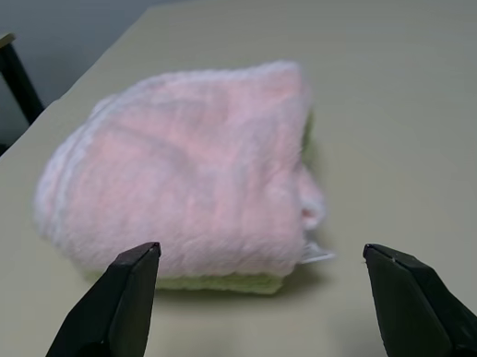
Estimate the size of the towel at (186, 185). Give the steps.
Physical size ≈ 14.6 cm
Opposite edges: (33, 200), (312, 174)
Size in the image = sqrt((312 - 33)^2 + (200 - 174)^2) = 280 px
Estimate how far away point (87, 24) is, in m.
1.28
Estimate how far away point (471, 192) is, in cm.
23.6
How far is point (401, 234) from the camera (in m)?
0.22
